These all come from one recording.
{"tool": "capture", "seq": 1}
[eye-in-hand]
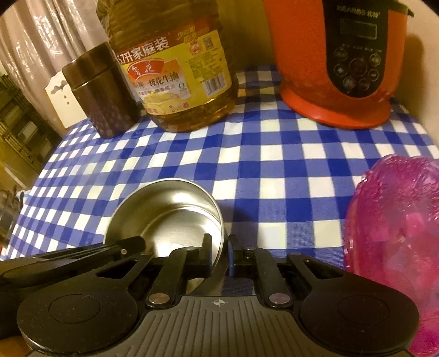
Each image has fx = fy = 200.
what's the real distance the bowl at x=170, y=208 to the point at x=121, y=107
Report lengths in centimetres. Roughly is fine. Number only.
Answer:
30
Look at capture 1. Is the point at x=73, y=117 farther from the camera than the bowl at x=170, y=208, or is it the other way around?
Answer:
point at x=73, y=117
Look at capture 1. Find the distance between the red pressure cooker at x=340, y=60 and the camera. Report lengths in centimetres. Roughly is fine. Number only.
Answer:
16
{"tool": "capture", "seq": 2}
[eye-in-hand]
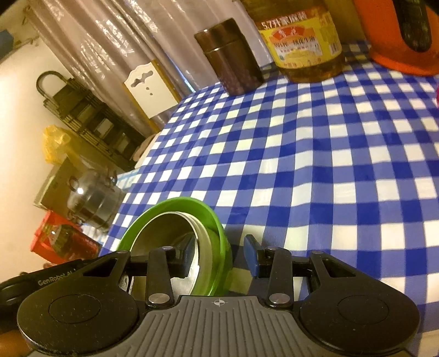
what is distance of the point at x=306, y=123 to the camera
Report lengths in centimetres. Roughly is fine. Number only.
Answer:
30
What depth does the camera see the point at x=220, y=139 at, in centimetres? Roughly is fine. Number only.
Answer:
39
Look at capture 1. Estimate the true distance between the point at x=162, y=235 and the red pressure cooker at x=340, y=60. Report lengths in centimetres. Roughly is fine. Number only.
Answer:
26
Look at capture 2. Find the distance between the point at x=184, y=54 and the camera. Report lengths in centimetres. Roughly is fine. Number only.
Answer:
130
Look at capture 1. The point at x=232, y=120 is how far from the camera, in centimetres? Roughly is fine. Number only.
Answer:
31
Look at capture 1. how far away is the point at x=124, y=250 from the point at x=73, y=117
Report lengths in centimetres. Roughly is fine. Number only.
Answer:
145
